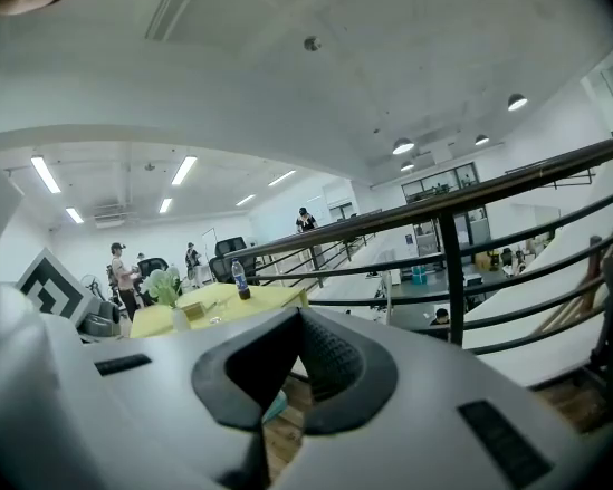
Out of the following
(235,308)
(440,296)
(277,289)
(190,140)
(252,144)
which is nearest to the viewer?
(440,296)

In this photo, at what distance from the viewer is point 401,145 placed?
320.4 cm

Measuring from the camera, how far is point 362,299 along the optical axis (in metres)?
0.862

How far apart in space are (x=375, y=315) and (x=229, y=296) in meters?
4.141

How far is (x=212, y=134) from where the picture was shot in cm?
139.6

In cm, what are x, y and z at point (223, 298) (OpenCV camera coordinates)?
(-52.7, 35.5, 100.7)

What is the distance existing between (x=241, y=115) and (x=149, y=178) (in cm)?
275.1

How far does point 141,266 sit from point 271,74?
3.129 metres

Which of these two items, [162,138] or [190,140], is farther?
[190,140]

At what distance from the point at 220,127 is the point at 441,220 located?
209.5 cm

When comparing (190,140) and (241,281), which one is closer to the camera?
(241,281)

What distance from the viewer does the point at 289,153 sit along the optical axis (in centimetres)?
233.1

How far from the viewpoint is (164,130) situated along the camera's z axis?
1006mm

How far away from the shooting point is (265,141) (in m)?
1.971

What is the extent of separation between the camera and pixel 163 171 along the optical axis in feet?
8.709

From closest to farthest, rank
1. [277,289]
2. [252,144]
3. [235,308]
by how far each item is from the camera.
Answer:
1. [235,308]
2. [277,289]
3. [252,144]

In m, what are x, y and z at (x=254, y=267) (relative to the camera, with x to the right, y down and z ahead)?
(-0.598, 0.262, 1.884)

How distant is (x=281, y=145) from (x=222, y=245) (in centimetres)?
165.5

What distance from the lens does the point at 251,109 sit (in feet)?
5.854

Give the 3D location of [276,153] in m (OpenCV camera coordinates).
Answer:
(-0.414, -1.274, 2.125)

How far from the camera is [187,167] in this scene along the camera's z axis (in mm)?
2706

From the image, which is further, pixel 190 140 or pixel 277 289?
pixel 190 140

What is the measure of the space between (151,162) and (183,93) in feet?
6.645
